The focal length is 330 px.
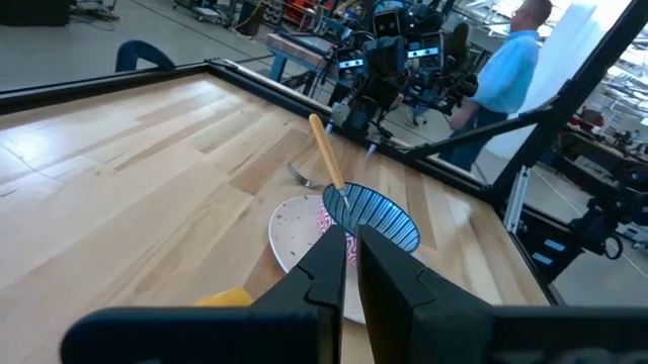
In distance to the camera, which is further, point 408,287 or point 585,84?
point 585,84

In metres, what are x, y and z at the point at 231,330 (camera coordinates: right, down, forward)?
(-0.010, 0.015, 0.034)

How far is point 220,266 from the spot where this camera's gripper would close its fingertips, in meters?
0.225

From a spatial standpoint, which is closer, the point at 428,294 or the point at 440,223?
the point at 428,294

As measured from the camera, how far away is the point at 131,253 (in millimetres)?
273

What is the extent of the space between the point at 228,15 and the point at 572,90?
520.7cm

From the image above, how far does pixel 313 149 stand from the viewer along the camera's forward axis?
62.1cm

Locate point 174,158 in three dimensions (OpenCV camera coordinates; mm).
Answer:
(-194, -35, 416)

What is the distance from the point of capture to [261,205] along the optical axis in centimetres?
40.4

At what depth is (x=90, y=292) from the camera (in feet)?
0.763

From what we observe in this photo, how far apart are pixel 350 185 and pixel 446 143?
395 millimetres

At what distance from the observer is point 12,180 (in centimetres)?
28.8

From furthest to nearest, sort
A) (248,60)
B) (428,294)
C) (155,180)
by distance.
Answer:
(248,60)
(155,180)
(428,294)

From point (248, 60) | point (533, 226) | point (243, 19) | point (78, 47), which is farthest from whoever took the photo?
point (243, 19)

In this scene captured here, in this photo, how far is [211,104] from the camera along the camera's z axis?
1.985ft

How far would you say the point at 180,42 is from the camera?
140.64 inches

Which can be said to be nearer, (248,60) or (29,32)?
(29,32)

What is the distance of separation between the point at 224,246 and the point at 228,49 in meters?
4.271

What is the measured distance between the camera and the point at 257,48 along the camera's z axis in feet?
15.510

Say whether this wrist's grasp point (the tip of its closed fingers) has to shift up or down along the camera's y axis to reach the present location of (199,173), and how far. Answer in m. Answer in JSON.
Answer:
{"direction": "up", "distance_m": 0.034}

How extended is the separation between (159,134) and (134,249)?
22.1cm

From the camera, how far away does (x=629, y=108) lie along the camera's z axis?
113.32 inches

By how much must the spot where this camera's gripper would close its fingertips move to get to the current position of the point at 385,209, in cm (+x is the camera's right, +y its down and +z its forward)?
(6.3, 1.1, 30.1)

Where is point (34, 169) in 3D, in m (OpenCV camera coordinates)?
(-0.277, -0.015, 0.308)

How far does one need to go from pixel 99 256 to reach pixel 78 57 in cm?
300.8

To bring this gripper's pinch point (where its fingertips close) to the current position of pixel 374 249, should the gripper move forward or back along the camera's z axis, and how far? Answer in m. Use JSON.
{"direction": "back", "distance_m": 0.025}

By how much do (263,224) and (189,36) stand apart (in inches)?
168.36
